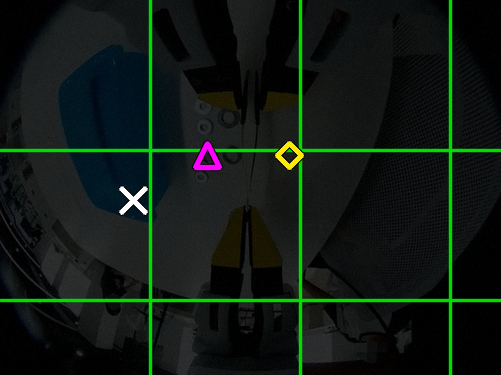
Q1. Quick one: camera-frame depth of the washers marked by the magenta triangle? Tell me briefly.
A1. Maybe 15.8 cm.

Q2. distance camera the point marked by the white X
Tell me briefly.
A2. 16.3 cm or so.

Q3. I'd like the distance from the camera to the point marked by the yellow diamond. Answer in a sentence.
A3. The depth is 15.0 cm.

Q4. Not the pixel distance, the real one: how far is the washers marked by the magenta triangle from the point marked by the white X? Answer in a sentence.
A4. It's about 10.8 cm.

